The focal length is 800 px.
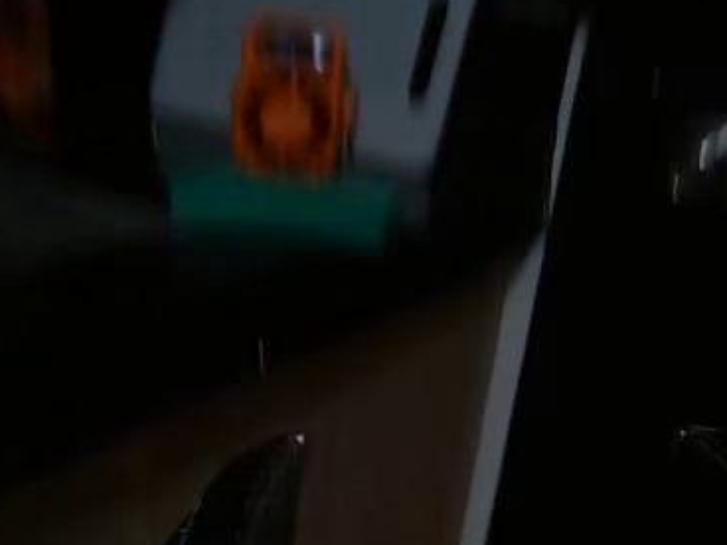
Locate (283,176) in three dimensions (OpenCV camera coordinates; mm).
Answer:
(-44, -54, 455)

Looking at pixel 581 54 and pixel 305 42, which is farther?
pixel 581 54

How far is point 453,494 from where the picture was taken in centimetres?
74.4

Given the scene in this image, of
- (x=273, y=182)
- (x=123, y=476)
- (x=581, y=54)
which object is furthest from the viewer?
(x=581, y=54)

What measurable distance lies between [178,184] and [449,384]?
319 mm

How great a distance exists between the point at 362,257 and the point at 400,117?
0.946 ft

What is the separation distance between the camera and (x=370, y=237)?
0.428 meters

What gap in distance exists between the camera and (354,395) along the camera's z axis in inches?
20.63

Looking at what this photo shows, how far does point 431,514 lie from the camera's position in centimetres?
71.6

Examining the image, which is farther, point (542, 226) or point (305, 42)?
point (542, 226)

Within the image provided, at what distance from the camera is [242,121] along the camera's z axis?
0.475 meters

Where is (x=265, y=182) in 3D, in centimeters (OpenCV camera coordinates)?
(-5.2, -4.9, 44.0)

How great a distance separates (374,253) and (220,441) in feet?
0.424

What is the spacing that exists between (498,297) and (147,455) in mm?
401

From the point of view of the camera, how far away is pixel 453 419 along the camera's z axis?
0.694 meters

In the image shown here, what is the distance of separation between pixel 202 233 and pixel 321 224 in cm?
6.1

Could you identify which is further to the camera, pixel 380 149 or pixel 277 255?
pixel 380 149

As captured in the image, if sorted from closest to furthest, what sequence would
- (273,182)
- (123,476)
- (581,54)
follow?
(123,476) < (273,182) < (581,54)

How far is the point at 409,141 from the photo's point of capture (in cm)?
68.5

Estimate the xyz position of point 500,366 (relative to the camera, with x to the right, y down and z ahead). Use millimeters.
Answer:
(130, 87, 737)

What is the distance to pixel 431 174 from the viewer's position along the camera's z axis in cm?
67.4

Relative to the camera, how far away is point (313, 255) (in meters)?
0.407

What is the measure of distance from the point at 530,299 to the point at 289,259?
0.375 m
